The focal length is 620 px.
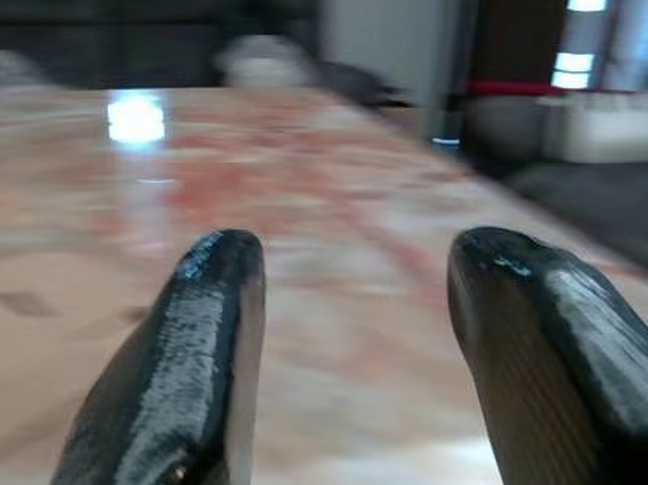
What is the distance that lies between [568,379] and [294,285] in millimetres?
320

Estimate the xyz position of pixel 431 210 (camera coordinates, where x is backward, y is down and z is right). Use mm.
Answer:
(-516, -26, 88)

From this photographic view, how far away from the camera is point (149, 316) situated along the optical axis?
0.069 metres

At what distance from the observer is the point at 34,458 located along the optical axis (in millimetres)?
231

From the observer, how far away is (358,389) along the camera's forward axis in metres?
0.286

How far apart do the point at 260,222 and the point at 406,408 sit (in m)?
0.229

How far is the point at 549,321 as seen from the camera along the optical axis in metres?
0.068

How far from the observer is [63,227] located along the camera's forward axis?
17.44 inches

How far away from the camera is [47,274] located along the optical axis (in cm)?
35.1

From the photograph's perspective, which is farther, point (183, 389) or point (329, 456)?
point (329, 456)

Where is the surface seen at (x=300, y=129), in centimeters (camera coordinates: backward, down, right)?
(-81.0, -14.6, -3.1)

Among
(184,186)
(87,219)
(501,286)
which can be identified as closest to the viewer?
(501,286)

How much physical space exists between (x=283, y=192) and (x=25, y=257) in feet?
0.761

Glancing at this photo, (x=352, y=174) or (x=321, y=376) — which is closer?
(x=321, y=376)

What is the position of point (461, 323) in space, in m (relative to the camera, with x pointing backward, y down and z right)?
(-0.098, 0.013, 0.022)

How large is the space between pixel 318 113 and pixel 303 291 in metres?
0.557

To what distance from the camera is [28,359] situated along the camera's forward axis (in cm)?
27.6

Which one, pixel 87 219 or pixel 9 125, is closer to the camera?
pixel 87 219

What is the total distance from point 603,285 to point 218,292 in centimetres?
4.5

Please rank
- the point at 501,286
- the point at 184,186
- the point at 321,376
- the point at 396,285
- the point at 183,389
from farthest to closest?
the point at 184,186, the point at 396,285, the point at 321,376, the point at 501,286, the point at 183,389

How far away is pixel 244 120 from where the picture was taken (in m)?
0.841

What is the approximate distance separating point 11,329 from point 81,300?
1.56 inches

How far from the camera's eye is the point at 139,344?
0.064m
